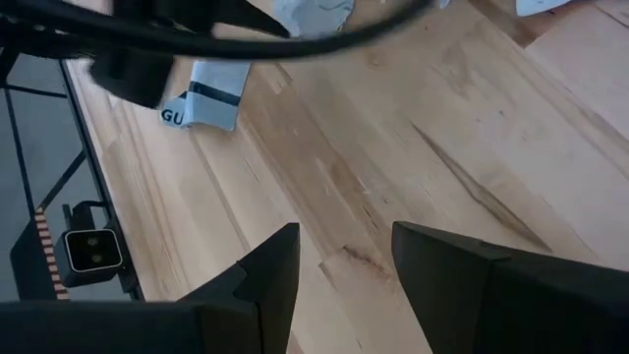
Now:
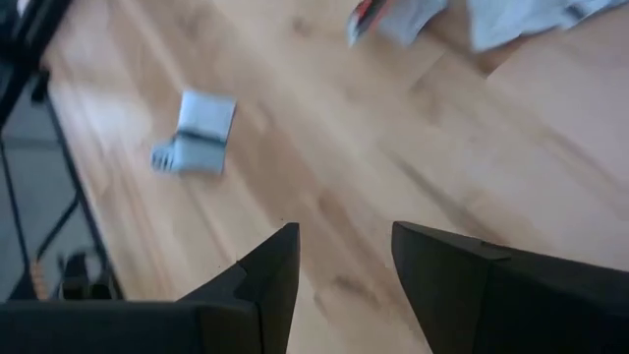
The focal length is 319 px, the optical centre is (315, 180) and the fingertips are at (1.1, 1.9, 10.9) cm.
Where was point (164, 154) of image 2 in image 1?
[174, 109]
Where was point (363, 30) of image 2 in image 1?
out of view
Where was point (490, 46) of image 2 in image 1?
[537, 11]
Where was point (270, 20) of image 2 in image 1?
out of view
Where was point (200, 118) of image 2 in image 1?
[214, 75]
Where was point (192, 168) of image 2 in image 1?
[202, 124]
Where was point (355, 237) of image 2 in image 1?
[365, 208]
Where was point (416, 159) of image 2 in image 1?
[437, 133]
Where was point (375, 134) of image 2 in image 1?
[397, 106]
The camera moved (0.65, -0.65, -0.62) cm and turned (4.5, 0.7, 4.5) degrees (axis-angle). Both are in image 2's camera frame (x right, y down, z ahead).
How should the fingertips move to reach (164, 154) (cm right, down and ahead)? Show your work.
Match in image 1: (174, 109)
Lens distortion: small
Corrected for the turn = (174, 109) rotated by (-4.5, -0.7, -4.5) degrees = (167, 146)
Parallax in y = 146 - 154 = -8 px, too small to triangulate
Depth by eye: about 29.5 cm
Right of the camera = (x - centre x) * depth / focal length = (164 - 315) * 29.5 / 319 = -14.0 cm
Down from the camera = (y - centre y) * depth / focal length = (154 - 180) * 29.5 / 319 = -2.4 cm
From the fingertips = (right, down, depth) - fingertips = (-14.0, -2.4, 29.5) - (1.1, 1.9, 10.9) = (-15.1, -4.3, 18.6) cm
Between the fingers? no
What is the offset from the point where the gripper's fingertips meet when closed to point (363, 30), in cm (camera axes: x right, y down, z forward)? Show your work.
Match in image 1: out of view, so can't triangulate
Depth by eye: about 19.2 cm
Right of the camera = (x - centre x) * depth / focal length = (363 - 315) * 19.2 / 319 = 2.9 cm
Down from the camera = (y - centre y) * depth / focal length = (30 - 180) * 19.2 / 319 = -9.0 cm
From the fingertips = (right, down, depth) - fingertips = (2.9, -9.0, 19.2) - (1.1, 1.9, 10.9) = (1.8, -10.9, 8.3) cm
Between the fingers? no
